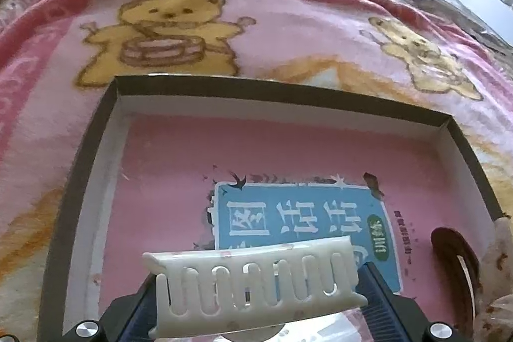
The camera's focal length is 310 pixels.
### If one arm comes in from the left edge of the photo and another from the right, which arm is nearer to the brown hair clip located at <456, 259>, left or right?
right

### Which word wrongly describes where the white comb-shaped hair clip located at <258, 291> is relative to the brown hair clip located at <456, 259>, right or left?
right

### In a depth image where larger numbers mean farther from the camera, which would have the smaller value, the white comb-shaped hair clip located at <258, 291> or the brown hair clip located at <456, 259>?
the white comb-shaped hair clip

